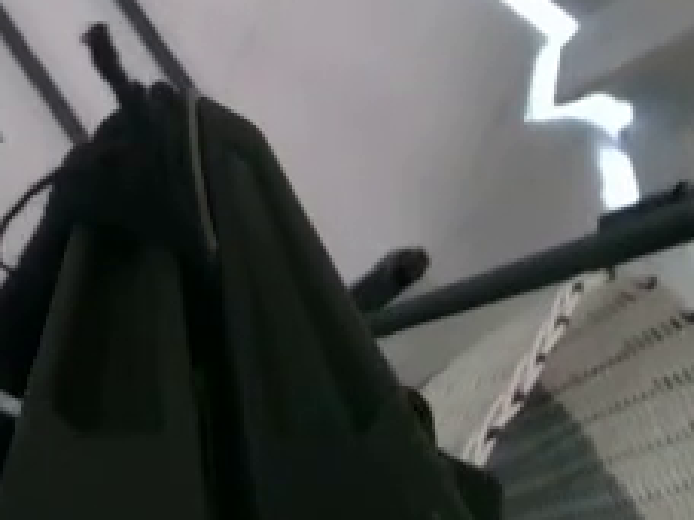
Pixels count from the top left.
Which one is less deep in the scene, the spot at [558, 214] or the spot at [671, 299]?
the spot at [671, 299]

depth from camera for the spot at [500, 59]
1.32 metres

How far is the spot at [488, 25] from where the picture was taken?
1.32 metres

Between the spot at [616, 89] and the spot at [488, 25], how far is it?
0.17 metres

